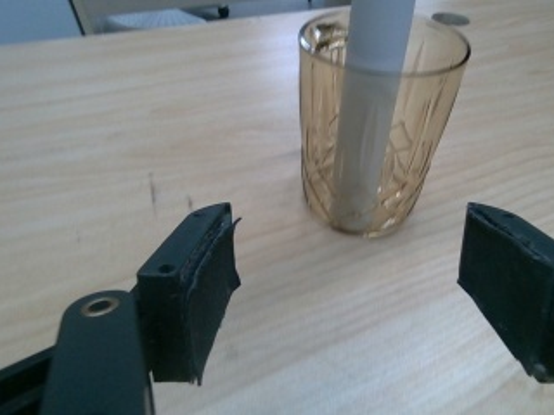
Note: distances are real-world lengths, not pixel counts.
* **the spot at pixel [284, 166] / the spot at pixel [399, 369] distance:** 15.0 centimetres
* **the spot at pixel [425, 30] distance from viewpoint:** 18.8 centimetres
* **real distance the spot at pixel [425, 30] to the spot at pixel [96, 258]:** 21.2 centimetres
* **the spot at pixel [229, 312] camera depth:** 18.6 centimetres
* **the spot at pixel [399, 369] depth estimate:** 16.2 centimetres
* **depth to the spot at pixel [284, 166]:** 26.3 centimetres
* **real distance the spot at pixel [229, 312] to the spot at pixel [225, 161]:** 11.8 centimetres
